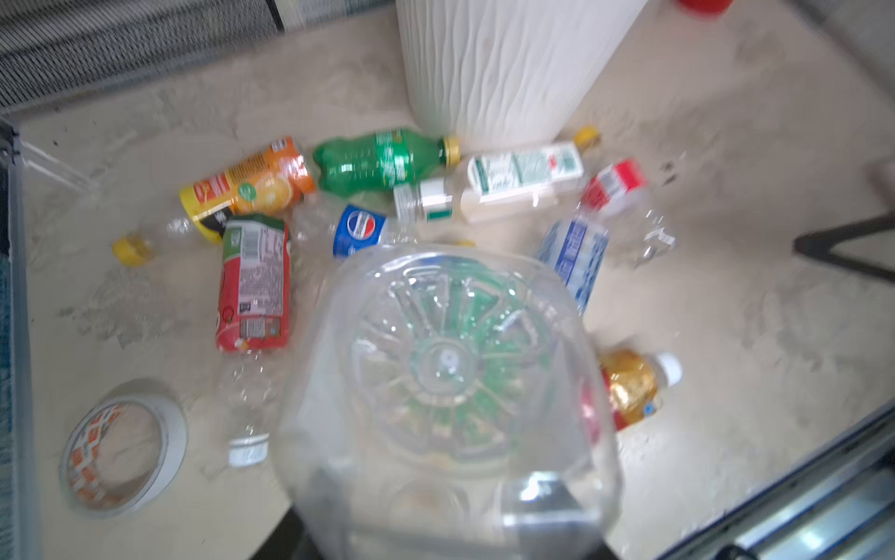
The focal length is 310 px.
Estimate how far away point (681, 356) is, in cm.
32.9
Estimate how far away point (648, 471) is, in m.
0.298
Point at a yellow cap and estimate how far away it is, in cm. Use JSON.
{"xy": [585, 138], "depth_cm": 35.5}
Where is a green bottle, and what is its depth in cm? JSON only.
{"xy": [374, 162], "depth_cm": 32.7}
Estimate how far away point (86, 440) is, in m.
0.287
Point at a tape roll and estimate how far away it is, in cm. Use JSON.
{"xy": [100, 498], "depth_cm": 27.6}
